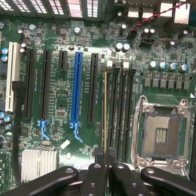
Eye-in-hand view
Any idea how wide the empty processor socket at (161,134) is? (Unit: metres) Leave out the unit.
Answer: 0.048
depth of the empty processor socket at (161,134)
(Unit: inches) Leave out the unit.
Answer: 9.0
